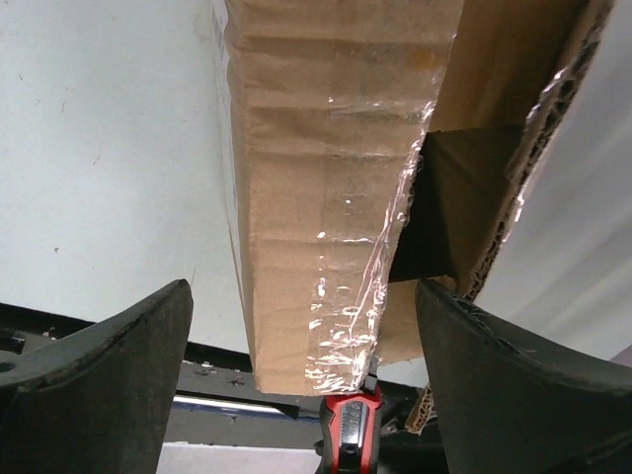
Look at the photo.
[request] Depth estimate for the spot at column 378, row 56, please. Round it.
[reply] Maybe 10 centimeters.
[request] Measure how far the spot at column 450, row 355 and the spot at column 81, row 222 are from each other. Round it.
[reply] Roughly 22 centimeters.
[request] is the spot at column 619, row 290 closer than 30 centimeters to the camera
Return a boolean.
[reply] False
